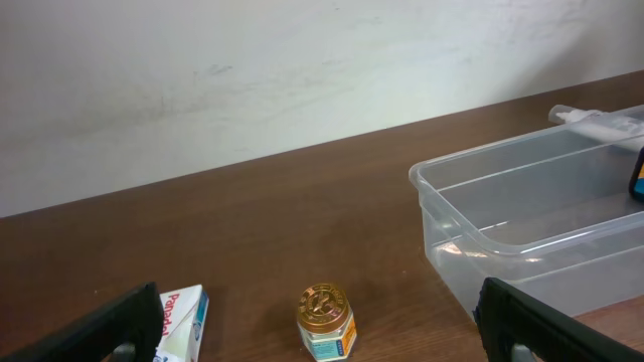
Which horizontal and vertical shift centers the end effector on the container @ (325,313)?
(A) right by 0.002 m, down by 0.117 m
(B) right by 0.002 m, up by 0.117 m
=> A
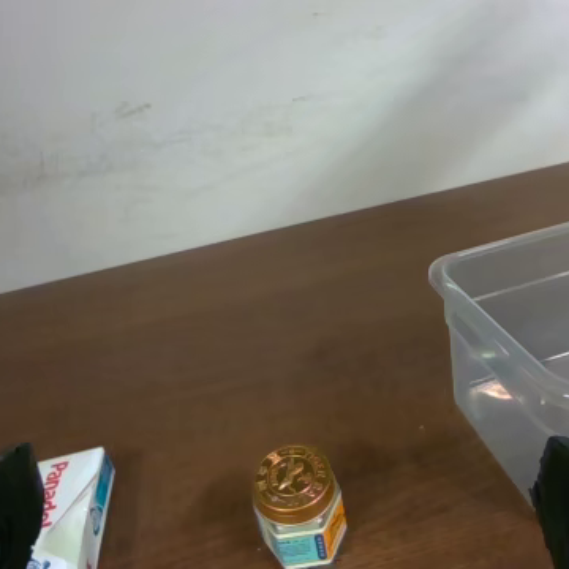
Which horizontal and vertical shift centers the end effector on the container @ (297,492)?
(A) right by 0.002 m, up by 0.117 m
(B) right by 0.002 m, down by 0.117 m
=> B
